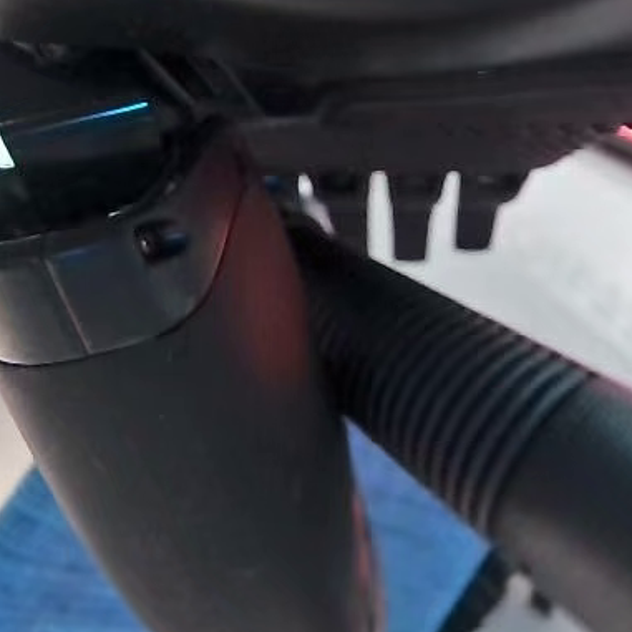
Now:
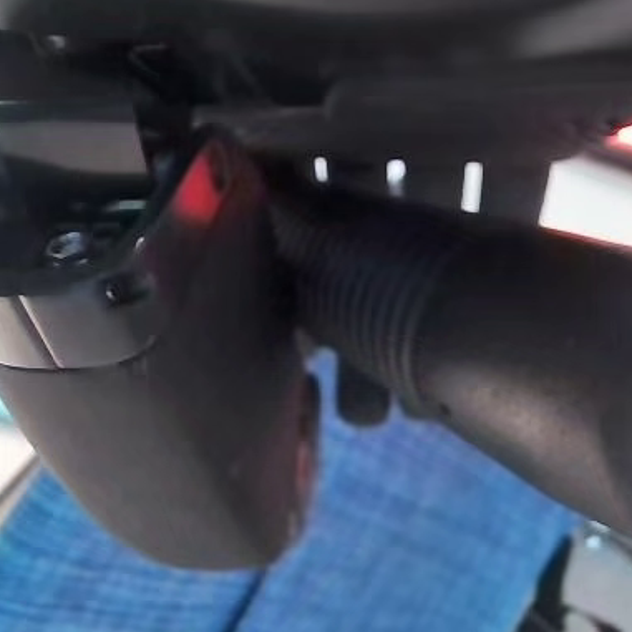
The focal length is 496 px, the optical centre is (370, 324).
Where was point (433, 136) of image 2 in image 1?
on the gripper
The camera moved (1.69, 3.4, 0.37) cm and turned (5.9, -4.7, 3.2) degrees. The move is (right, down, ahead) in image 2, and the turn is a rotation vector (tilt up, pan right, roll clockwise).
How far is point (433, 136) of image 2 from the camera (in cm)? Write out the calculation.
Same point in image 1: it moves with the camera, so can't triangulate
Depth ~ 6.3 cm
